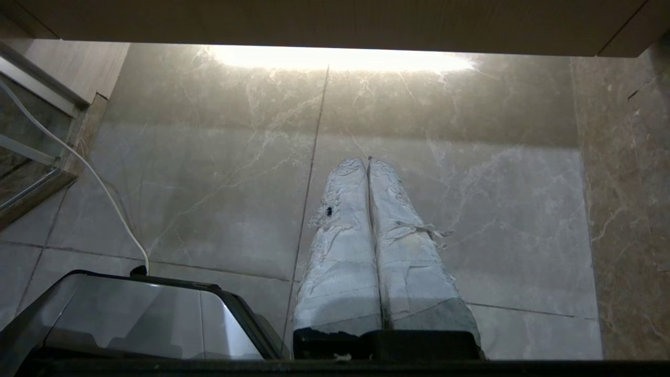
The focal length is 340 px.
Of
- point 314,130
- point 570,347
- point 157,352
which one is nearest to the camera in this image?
point 157,352

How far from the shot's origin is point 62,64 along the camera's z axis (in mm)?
708

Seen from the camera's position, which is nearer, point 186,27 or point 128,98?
point 186,27

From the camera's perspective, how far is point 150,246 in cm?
69.7

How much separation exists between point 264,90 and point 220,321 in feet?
1.775

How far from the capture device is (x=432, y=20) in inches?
20.25

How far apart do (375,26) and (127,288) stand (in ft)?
1.729

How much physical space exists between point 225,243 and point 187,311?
0.844 ft

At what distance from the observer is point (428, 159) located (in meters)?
0.708

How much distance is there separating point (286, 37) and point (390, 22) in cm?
18.1

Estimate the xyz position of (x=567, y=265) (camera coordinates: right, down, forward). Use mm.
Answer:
(418, 135, 610)

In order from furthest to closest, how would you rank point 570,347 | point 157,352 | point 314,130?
point 314,130, point 570,347, point 157,352

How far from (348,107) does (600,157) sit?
50.0cm

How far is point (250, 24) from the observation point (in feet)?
1.852

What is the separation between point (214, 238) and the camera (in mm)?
687

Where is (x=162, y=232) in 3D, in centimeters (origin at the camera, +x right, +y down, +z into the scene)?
(-36.7, 8.5, 70.5)

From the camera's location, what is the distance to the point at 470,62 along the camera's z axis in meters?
0.786

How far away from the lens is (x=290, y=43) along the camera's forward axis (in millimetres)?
599

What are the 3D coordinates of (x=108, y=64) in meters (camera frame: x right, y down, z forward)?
(-0.560, -0.312, 0.817)

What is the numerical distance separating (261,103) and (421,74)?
1.236 feet

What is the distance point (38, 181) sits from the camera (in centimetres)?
73.4

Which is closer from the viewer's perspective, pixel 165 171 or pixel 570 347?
pixel 570 347
